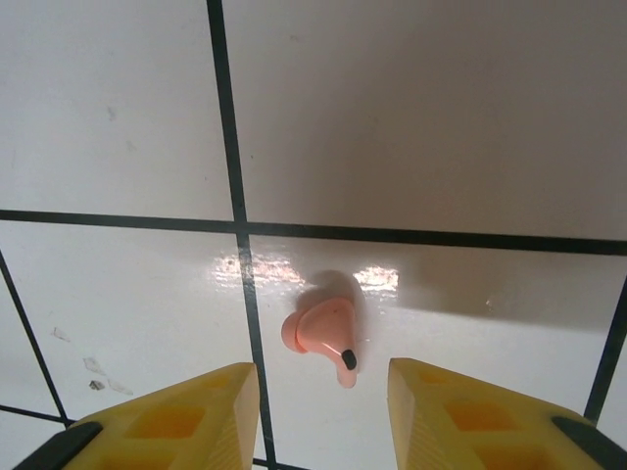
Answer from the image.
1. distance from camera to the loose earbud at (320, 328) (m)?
Roughly 0.104 metres.
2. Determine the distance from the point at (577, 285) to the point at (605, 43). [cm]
5.4 centimetres
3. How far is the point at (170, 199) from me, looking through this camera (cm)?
11.4 centimetres from the camera.
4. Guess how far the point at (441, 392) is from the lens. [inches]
Somewhere near 2.8 inches.
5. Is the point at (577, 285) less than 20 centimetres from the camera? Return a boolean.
True
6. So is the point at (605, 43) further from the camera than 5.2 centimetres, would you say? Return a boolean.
True
